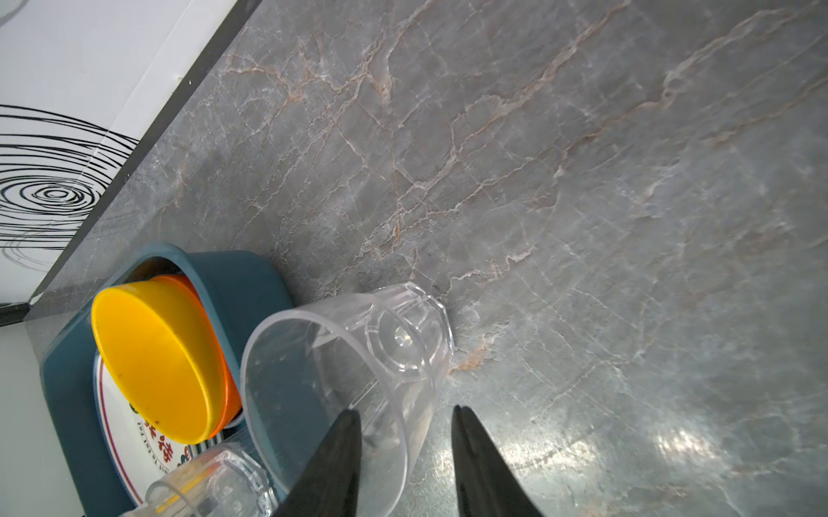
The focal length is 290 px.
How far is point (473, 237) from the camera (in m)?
0.167
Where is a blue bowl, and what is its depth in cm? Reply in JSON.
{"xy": [237, 282], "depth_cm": 18.6}
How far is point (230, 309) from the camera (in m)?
0.169
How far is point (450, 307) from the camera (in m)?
0.178
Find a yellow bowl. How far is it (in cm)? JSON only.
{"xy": [162, 358], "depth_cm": 22.4}
